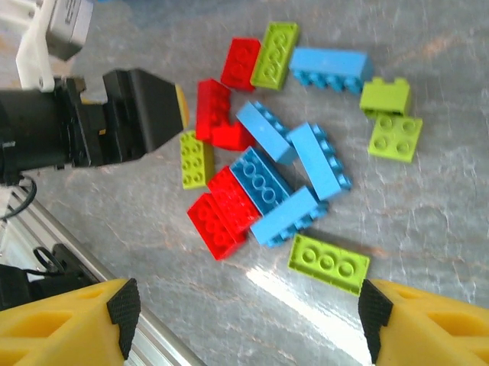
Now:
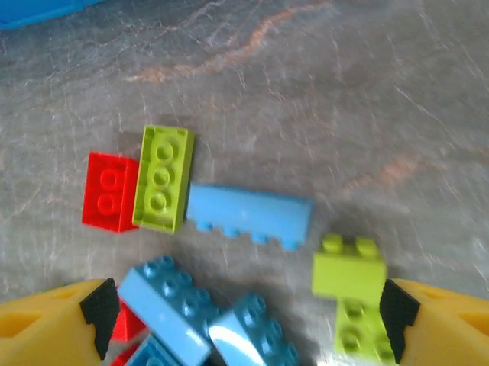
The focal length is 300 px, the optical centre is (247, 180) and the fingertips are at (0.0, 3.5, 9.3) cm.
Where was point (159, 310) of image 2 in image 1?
[260, 124]
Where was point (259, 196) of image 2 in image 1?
[335, 52]
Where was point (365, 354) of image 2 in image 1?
[388, 151]
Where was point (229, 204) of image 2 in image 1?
[316, 57]
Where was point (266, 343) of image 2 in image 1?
[325, 144]
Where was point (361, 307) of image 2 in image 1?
[391, 122]
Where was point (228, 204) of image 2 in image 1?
[315, 57]
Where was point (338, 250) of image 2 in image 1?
[381, 81]
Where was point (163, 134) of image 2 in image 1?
[279, 30]
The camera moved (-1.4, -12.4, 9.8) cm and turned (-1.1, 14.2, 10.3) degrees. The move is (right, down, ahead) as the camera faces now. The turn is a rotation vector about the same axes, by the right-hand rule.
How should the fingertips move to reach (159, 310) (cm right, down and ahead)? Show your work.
In image 1: (260, 124)
Lens distortion: small
Corrected for the turn = (260, 124) rotated by (1.1, -14.2, -10.3) degrees = (174, 122)
Disparity in y = 122 - 310 = -188 px
Pixels from centre = 122 - 180 = -58 px
Depth = (focal length × move down - pixels from centre × move ahead) / disparity = (300 × (-12.4) - (-58) × 9.8) / (-188) = (-3720 - (-568.4)) / (-188) = -3151.6 / (-188) = 16.8 cm
Right of the camera = (x - centre x) × depth / focal length = (159 - 247) × 16.8 / 300 = -4.9 cm
Down from the camera = (y - centre y) × depth / focal length = (310 - 180) × 16.8 / 300 = 7.3 cm
Offset = (right, down, depth) - fingertips = (-4.9, 7.3, 16.8) - (0.0, 3.5, 9.3) = (-4.9, 3.8, 7.5) cm
Between the fingers? no
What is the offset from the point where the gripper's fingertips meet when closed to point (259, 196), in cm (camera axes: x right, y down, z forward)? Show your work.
In image 1: (335, 52)
Lens distortion: small
Corrected for the turn = (335, 52) rotated by (1.1, -14.2, -10.3) degrees = (235, 42)
Disparity in y = 42 - 196 = -154 px
Pixels from centre = 42 - 180 = -138 px
Depth = (focal length × move down - pixels from centre × move ahead) / disparity = (300 × (-12.4) - (-138) × 9.8) / (-154) = (-3720 - (-1352.4)) / (-154) = -2367.6 / (-154) = 15.4 cm
Right of the camera = (x - centre x) × depth / focal length = (259 - 247) × 15.4 / 300 = 0.6 cm
Down from the camera = (y - centre y) × depth / focal length = (196 - 180) × 15.4 / 300 = 0.8 cm
Offset = (right, down, depth) - fingertips = (0.6, 0.8, 15.4) - (0.0, 3.5, 9.3) = (0.6, -2.7, 6.1) cm
Between the fingers? no
